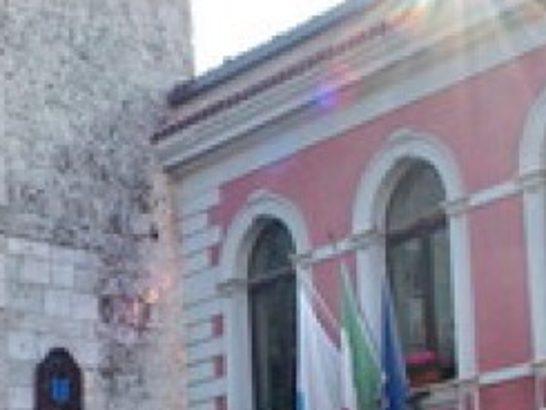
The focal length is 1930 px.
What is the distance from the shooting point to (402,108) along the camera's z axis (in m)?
15.1

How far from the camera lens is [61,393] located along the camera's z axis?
15914mm

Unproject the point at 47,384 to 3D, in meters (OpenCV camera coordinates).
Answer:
(-1.86, 1.48, 15.82)

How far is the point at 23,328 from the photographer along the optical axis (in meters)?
15.7

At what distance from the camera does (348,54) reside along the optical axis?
15.4 meters

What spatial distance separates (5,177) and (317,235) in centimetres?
263

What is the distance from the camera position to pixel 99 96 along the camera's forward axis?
16.9 metres

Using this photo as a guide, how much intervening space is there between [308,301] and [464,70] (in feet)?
6.91

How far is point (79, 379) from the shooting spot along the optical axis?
16.1 meters

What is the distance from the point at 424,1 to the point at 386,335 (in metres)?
2.55

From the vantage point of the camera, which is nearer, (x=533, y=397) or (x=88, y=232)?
(x=533, y=397)

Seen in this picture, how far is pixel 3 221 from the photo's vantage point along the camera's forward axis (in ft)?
51.8

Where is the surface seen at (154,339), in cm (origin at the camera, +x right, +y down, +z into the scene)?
(-103, 118, 1686)

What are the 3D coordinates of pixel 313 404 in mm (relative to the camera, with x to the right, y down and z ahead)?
(305, 1515, 14695)

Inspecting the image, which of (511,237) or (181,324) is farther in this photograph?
(181,324)

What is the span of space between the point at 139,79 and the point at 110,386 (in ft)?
9.42

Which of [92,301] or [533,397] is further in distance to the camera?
[92,301]

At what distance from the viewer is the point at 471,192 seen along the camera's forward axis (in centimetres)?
1438

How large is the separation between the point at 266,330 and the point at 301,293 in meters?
1.43

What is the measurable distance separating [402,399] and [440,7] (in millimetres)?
2946

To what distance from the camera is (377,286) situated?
15.1 meters
